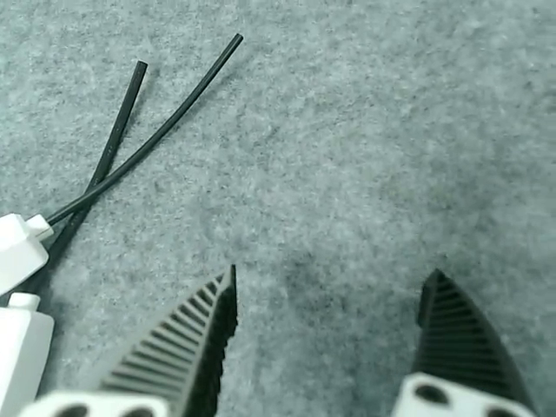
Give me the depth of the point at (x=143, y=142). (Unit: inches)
6.9 in
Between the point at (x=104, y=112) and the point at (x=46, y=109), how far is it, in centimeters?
3.1 cm
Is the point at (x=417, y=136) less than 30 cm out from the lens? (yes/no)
Yes
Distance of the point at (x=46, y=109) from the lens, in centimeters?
18.8 cm
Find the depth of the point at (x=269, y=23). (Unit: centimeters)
18.4 cm
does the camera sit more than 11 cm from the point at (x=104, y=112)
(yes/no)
Yes
